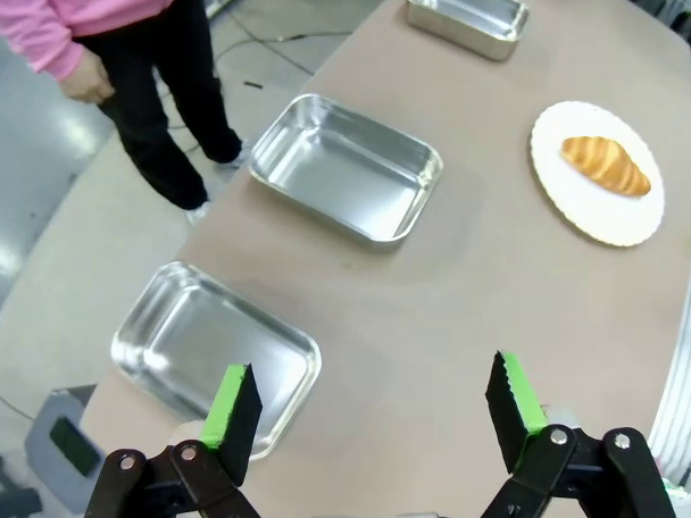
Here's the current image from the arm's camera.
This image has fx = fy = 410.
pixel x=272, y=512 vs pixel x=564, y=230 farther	pixel x=564, y=230
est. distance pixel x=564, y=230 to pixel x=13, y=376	186.2 centimetres
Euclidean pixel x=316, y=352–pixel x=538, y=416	26.4 centimetres
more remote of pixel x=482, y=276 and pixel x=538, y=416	pixel x=482, y=276
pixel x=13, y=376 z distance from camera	123.0 centimetres
